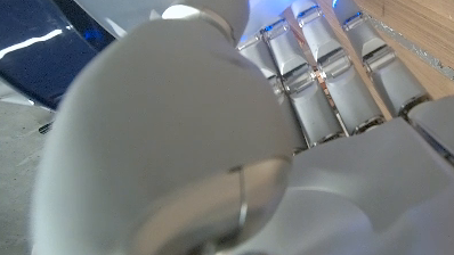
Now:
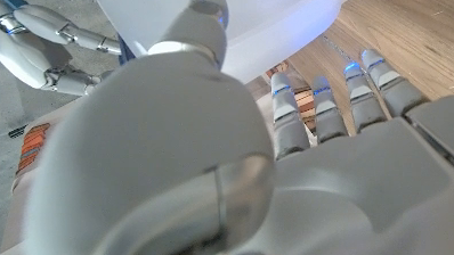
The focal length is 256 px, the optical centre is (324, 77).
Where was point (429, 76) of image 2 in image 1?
out of view
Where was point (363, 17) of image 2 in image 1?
out of view
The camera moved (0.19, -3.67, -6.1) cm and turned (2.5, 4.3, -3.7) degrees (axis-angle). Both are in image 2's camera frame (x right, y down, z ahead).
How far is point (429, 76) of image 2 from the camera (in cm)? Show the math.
In image 1: out of view, so can't triangulate
Depth by eye ≈ 34.0 cm
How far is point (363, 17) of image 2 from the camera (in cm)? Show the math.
In image 1: out of view, so can't triangulate
Depth by eye ≈ 40.4 cm
